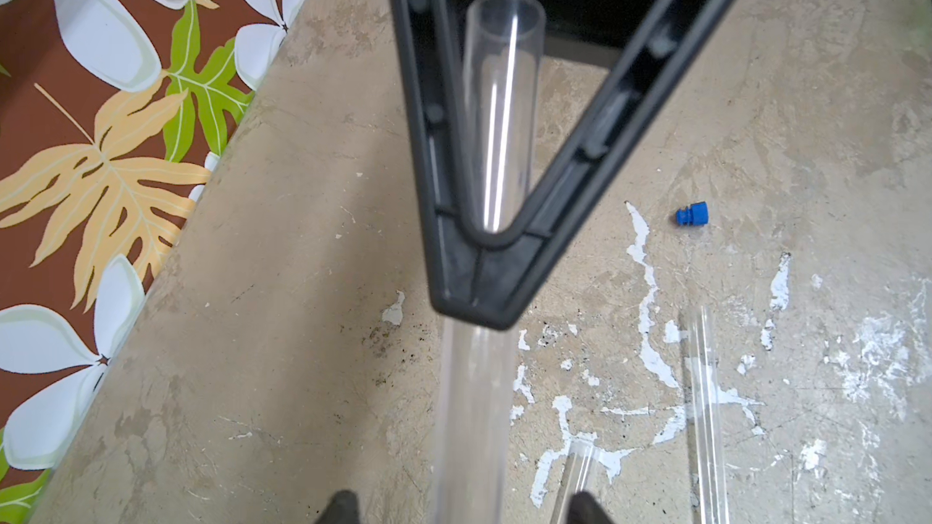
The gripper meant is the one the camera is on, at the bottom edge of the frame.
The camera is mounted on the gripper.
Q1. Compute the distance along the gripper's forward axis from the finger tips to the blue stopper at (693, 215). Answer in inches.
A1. around 9.3 inches

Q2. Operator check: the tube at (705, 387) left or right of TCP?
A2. right

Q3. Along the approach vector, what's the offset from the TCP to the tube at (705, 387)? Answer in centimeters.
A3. around 15.5 centimeters

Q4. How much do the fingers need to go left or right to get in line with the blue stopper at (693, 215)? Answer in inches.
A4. 6.8 inches to the right

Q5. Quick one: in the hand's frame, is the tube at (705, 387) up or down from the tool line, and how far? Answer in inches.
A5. 3.8 inches down

